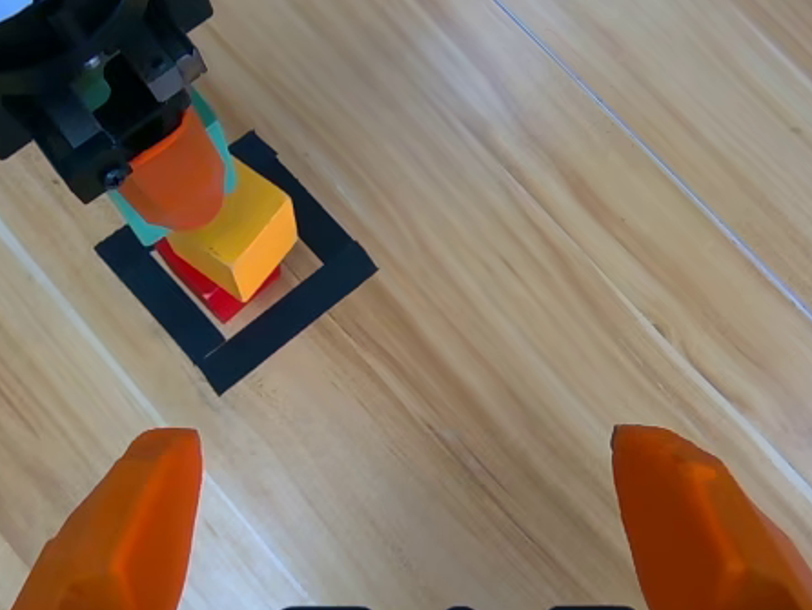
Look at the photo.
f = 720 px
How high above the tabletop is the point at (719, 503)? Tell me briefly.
Measured up from the tabletop, the point at (719, 503) is at 0.236 meters.
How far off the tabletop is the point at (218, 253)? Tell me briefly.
Measured up from the tabletop, the point at (218, 253) is at 0.079 meters.
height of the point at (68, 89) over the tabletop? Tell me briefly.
Relative to the tabletop, the height of the point at (68, 89) is 0.191 meters.
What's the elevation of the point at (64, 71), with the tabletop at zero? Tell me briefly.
The point at (64, 71) is 0.198 meters above the tabletop.
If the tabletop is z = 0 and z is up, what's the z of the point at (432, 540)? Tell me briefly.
Measured up from the tabletop, the point at (432, 540) is at 0.000 meters.
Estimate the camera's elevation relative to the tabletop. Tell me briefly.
The lens's height over the tabletop is 0.344 meters.
